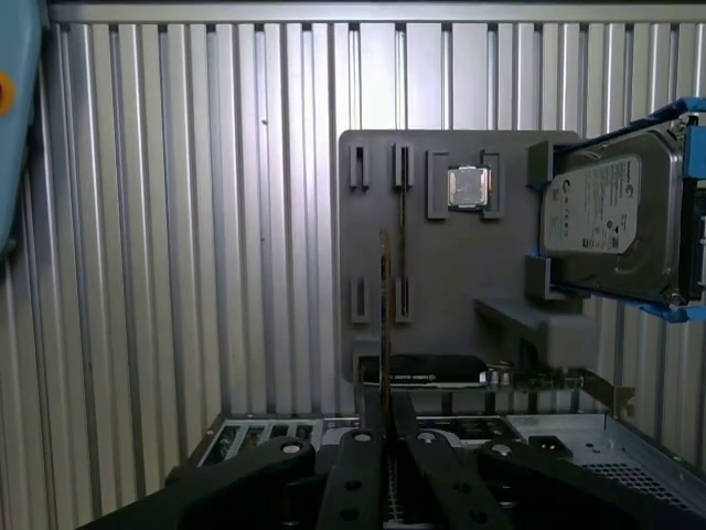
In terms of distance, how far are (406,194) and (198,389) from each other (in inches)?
9.76

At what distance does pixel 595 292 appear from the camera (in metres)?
0.30

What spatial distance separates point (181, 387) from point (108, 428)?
2.99 inches

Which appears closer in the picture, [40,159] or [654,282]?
[654,282]

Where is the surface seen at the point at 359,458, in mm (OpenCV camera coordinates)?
(1, 42, 98)

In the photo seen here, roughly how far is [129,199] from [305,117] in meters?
0.16

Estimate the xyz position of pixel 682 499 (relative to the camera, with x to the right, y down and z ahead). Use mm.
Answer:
(219, 153, 288)

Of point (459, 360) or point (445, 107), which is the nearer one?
point (459, 360)

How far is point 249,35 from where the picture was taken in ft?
1.19

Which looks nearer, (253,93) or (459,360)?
(459,360)

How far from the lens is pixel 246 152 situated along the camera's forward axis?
0.37m

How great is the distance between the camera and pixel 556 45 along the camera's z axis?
0.37m

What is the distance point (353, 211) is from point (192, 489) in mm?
299

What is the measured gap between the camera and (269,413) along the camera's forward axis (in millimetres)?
388

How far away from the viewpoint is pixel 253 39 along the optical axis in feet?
1.19

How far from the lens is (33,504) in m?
0.39

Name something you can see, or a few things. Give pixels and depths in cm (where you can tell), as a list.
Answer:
- ribbed metal table (167, 221): 37.0 cm
- ram (385, 320)
- grey holder (441, 254): 37.3 cm

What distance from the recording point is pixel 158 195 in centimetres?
36.8
